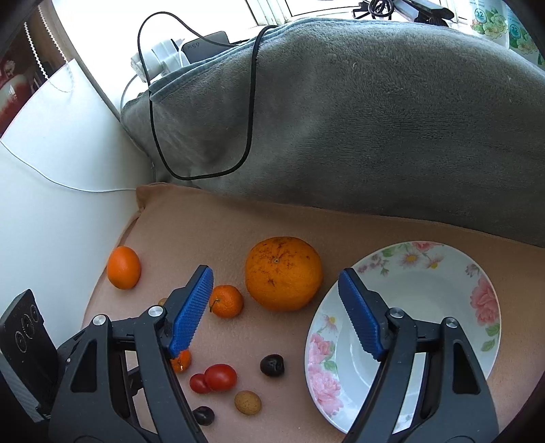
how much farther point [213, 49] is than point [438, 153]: 83 mm
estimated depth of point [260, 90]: 143 mm
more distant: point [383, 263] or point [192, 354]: Point [192, 354]
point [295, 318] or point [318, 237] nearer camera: Point [295, 318]
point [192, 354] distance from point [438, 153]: 306 mm
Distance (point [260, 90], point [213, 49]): 129 mm
